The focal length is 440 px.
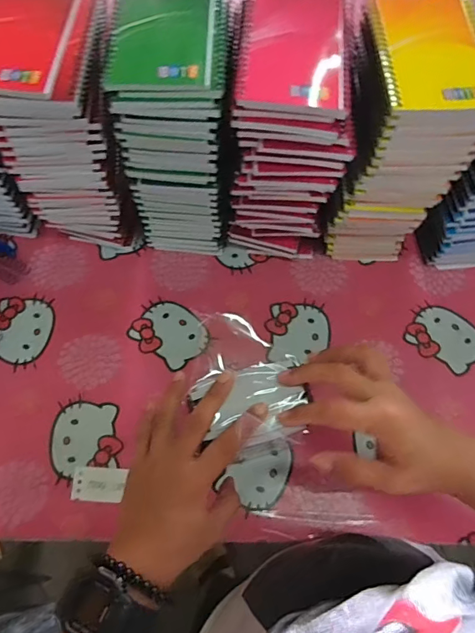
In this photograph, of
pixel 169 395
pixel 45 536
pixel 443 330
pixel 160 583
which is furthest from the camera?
pixel 443 330

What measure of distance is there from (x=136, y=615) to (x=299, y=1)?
0.49m

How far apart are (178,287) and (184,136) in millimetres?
189

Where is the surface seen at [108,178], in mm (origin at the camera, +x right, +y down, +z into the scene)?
(-129, -138, 438)

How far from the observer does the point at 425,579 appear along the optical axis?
0.881 feet

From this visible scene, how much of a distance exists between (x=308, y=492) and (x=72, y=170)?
0.40m

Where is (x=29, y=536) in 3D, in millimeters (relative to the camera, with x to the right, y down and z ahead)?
(-204, 216, 422)

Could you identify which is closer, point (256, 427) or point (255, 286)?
point (256, 427)

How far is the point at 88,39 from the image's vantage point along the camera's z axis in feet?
1.20

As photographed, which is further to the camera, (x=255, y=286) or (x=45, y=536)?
(x=255, y=286)

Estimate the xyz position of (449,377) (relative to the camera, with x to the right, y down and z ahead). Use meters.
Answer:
(0.239, 0.070, 0.492)

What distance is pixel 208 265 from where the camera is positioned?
1.754 ft

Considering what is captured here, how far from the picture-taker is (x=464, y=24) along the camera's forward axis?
37.1cm

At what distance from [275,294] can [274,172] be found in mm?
165

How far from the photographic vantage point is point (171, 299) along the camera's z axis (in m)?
0.52

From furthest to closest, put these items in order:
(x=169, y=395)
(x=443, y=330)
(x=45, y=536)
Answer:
1. (x=443, y=330)
2. (x=45, y=536)
3. (x=169, y=395)

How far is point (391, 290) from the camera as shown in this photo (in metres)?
0.53

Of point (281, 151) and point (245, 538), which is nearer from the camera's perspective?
point (281, 151)

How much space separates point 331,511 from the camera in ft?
1.44

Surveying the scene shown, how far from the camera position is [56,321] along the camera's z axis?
50.5 cm

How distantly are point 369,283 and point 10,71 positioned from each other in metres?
0.41

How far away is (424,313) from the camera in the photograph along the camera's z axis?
518mm

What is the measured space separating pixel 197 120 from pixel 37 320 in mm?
296
